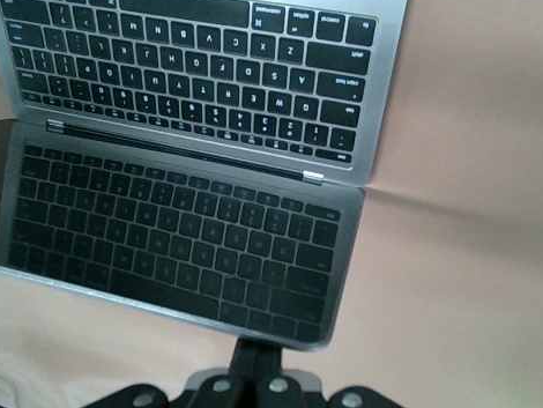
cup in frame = No.
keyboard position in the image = 198,49
